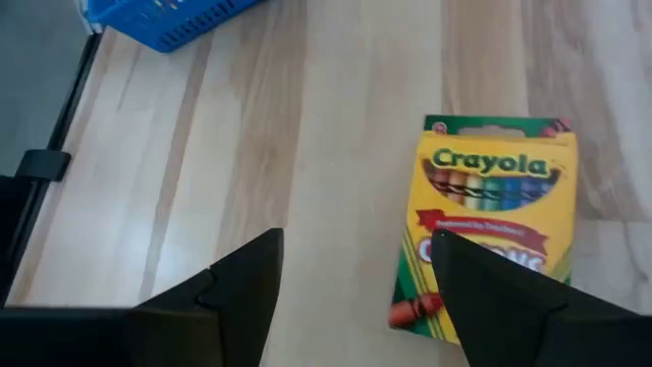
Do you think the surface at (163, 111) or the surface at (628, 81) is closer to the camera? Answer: the surface at (628, 81)
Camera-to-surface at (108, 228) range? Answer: 9.7 in
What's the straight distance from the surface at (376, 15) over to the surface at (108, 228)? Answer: 9.7 in
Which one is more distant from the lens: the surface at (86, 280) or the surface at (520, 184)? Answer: the surface at (86, 280)
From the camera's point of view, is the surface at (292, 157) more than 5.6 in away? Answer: yes
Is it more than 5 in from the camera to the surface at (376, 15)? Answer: yes
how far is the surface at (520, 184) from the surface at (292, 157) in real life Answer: 4.9 in
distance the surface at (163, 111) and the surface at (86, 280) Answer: 5.4 in
